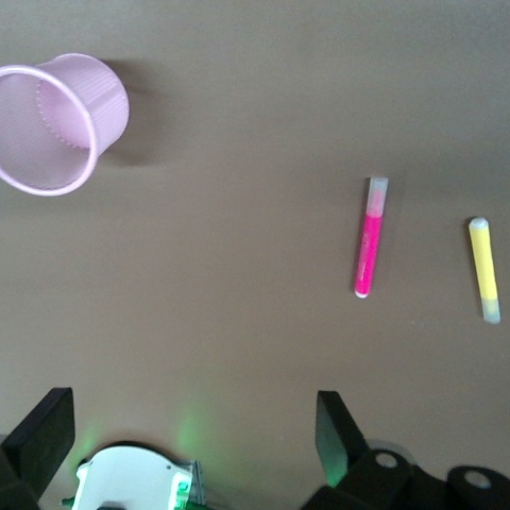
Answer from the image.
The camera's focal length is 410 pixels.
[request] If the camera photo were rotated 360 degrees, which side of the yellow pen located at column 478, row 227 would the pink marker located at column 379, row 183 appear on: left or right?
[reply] left
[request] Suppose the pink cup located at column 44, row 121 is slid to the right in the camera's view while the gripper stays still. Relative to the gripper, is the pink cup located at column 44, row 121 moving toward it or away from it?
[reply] toward it
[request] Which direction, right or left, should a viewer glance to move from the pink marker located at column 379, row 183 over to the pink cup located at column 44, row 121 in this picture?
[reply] left
